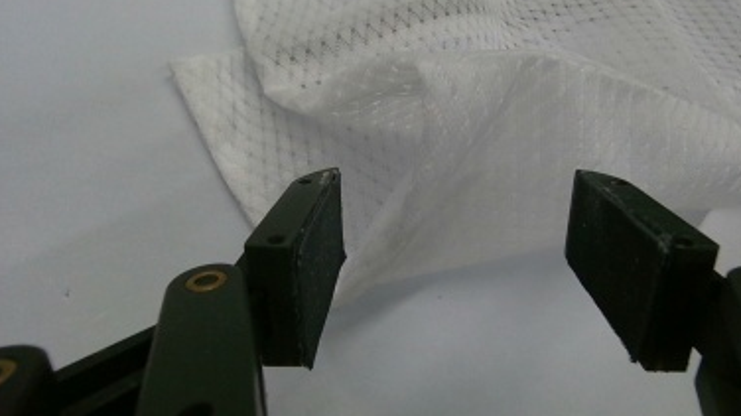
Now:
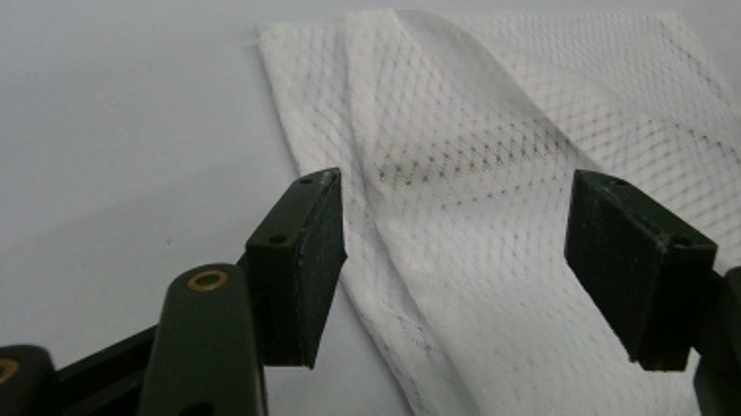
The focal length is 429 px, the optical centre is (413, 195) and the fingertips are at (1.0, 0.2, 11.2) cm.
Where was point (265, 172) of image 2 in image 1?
[206, 207]
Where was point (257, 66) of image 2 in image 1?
[179, 104]
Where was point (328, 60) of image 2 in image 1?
[250, 87]
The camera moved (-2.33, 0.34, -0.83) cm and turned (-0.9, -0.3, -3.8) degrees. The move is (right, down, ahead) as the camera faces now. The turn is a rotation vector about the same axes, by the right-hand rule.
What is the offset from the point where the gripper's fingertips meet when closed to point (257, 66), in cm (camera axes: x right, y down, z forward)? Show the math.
Same point in image 1: (179, 104)
Lens distortion: small
With the camera's turn undone = (179, 104) rotated by (0.9, 0.3, 3.8) degrees = (188, 82)
Parallax in x = 188 - 257 = -69 px
Pixels from centre = 188 - 413 = -225 px
Depth = (focal length · move right - pixels from centre · move ahead) / parallax = (429 · (-2.33) - (-225) · (-0.83)) / (-69) = (-999.57 - 186.75) / (-69) = -1186.32 / (-69) = 17.2 cm
Right of the camera = (x - centre x) · depth / focal length = (257 - 413) · 17.2 / 429 = -6.3 cm
Down from the camera = (y - centre y) · depth / focal length = (66 - 195) · 17.2 / 429 = -5.2 cm
Offset = (right, down, depth) - fingertips = (-6.3, -5.2, 17.2) - (1.0, 0.2, 11.2) = (-7.3, -5.4, 6.0) cm
Between the fingers? no
